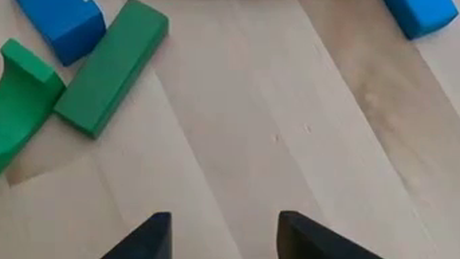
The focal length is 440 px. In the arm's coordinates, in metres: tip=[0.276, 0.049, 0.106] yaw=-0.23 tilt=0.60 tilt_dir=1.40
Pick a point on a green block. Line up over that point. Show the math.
Green block: at (105, 79)
Spot straight below the gripper: (211, 249)
Offset right in the picture: about -0.054 m
Offset up in the picture: about 0.085 m
Picture right, in the arm's axes = (cos(yaw), sin(yaw)) = (cos(-0.23), sin(-0.23)) = (0.974, -0.228)
Picture up, in the arm's axes = (-sin(yaw), cos(yaw)) = (0.228, 0.974)
Move = offset right * picture right + offset up * picture up = -0.054 * (0.974, -0.228) + 0.085 * (0.228, 0.974) = (-0.033, 0.095) m
Target = tip + move = (0.276, 0.049) + (-0.033, 0.095) = (0.243, 0.144) m
Length of the move = sqrt((-0.033)^2 + 0.095^2) = 0.101 m
Already lined up (within 0.02 m)? 0.101 >= 0.02, so no
